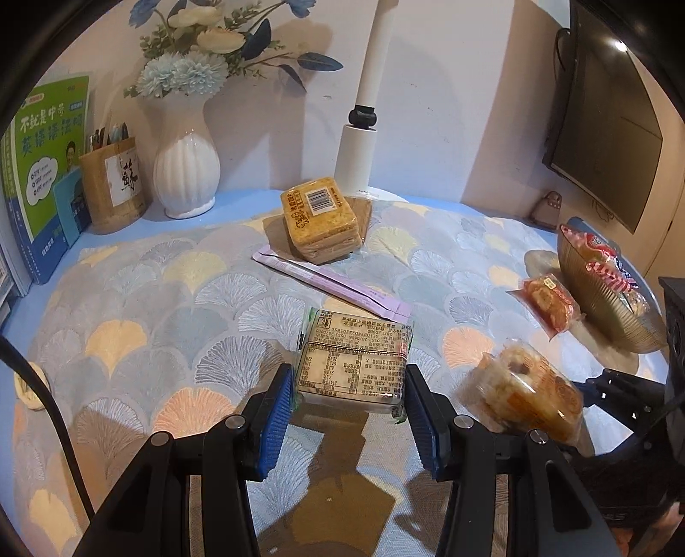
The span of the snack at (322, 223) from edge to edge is two inches.
